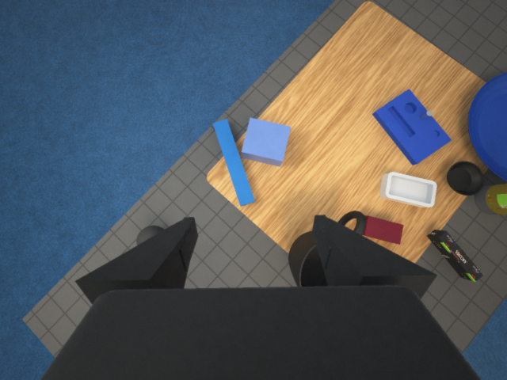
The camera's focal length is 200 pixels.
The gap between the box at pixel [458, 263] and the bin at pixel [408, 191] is 3.6 cm.
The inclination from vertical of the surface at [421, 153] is 90 degrees.
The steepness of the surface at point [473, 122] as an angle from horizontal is 24 degrees.
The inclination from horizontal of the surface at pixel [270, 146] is 0 degrees.
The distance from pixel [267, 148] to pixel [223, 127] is 8.3 cm.
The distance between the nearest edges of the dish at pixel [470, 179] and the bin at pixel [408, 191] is 2.1 cm.
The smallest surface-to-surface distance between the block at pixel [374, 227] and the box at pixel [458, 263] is 5.1 cm.
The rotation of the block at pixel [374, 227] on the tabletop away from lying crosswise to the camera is 15 degrees.
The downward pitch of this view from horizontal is 83 degrees.
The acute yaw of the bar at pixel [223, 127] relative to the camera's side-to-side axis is 71 degrees.
